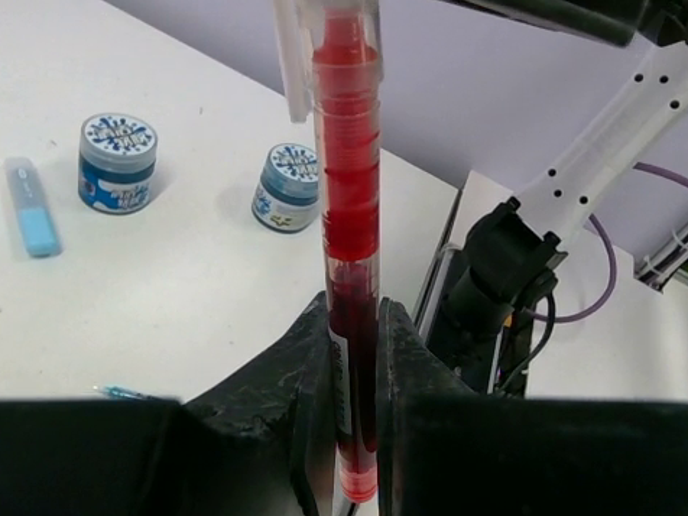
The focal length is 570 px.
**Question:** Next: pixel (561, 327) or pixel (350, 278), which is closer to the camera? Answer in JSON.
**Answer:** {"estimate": "pixel (350, 278)"}

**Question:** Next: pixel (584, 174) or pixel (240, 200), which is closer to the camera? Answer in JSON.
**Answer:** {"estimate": "pixel (584, 174)"}

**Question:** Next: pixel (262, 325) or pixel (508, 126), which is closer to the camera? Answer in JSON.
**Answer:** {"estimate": "pixel (262, 325)"}

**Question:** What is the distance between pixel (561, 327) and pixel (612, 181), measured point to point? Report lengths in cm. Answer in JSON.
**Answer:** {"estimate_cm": 25.1}

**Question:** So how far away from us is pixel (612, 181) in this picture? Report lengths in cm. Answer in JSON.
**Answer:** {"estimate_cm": 45.2}

